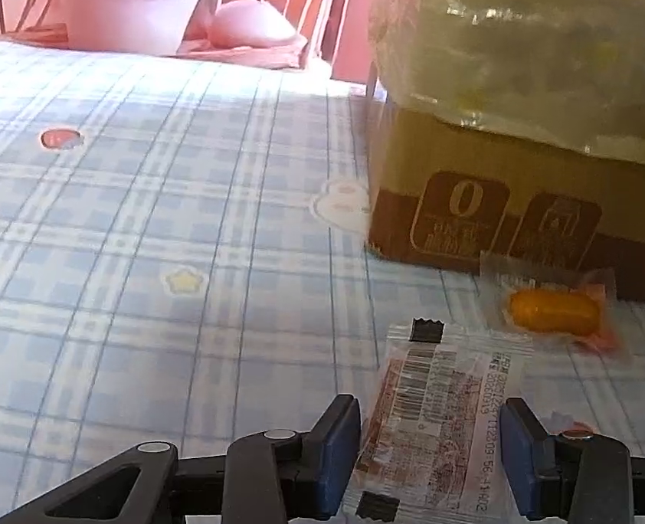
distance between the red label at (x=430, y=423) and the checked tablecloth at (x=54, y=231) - 7.4 inches
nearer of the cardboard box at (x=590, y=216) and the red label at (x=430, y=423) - the red label
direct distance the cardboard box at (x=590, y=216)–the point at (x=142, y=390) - 7.6 inches
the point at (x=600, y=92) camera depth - 7.5 inches
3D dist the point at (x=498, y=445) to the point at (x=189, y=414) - 3.9 inches
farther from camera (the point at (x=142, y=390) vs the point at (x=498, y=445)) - the point at (x=142, y=390)
